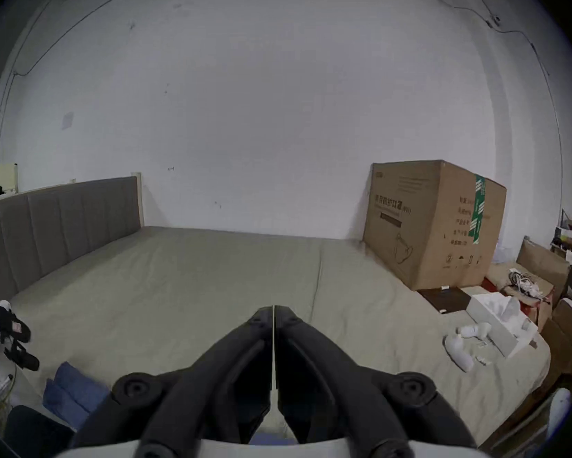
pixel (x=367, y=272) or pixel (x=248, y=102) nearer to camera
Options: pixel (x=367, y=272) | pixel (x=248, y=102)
pixel (x=367, y=272)
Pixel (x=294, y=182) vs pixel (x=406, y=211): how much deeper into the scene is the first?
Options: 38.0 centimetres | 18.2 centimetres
38.0 centimetres
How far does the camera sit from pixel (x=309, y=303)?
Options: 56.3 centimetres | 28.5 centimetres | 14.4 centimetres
56.3 centimetres
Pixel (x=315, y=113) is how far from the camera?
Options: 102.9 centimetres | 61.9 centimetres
102.9 centimetres
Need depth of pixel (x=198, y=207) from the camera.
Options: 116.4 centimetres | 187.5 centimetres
116.4 centimetres
